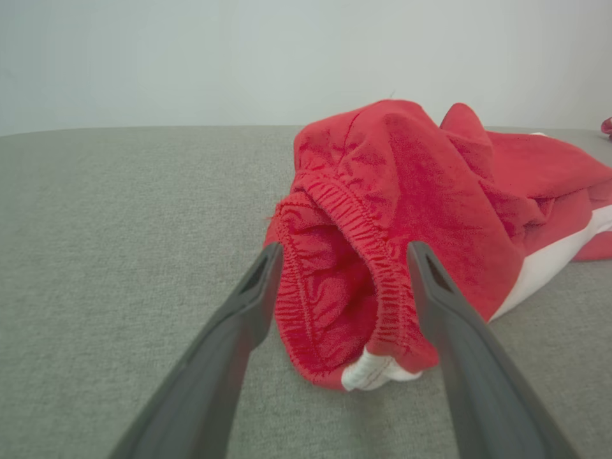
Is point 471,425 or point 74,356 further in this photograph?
point 74,356

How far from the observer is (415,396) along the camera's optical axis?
5.53 inches

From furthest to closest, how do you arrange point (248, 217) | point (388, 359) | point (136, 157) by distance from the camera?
point (136, 157) > point (248, 217) > point (388, 359)

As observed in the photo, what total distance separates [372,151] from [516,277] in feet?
0.352

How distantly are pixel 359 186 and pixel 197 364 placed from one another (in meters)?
0.112

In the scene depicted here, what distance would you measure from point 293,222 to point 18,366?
15.2 cm

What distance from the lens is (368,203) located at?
152 millimetres

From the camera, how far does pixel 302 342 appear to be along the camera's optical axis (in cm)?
14.7

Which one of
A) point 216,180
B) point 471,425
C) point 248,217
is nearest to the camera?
point 471,425

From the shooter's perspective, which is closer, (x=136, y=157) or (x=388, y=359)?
(x=388, y=359)

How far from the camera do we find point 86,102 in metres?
0.544

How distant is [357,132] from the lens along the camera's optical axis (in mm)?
161

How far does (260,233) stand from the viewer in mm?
224

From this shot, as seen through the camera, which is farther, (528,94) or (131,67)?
(528,94)

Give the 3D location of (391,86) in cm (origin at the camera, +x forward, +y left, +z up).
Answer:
(57.0, -16.0, 26.9)

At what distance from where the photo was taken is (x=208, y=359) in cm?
6.9

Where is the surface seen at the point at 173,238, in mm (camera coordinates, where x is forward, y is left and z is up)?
(221, 90, -6)

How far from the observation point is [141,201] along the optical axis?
255 mm

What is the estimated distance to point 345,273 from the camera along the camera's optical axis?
0.519ft

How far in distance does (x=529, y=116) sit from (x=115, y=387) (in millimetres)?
819

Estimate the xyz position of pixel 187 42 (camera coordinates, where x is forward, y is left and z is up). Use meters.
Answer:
(0.508, 0.185, 0.293)

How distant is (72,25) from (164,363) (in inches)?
22.15

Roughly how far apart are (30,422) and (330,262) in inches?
5.97
